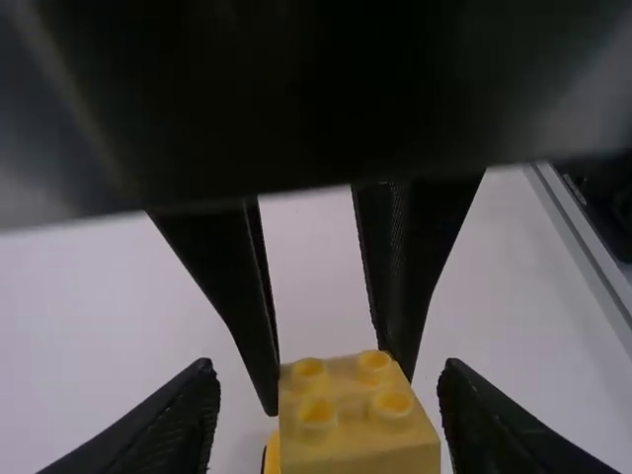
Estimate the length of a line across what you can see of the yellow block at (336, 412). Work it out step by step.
Real span ≈ 3.0 cm
Edges: (279, 412), (424, 412)
Span in the image = 424 - 279 = 145 px
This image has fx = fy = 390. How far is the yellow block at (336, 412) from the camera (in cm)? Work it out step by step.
Depth = focal length * real span / span in the image = 390 * 3.0 / 145 = 8.1 cm
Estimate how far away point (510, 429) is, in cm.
6.1
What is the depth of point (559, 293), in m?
0.357
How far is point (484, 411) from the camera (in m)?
0.069
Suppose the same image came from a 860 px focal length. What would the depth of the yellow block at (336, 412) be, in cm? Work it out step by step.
Depth = focal length * real span / span in the image = 860 * 3.0 / 145 = 17.8 cm
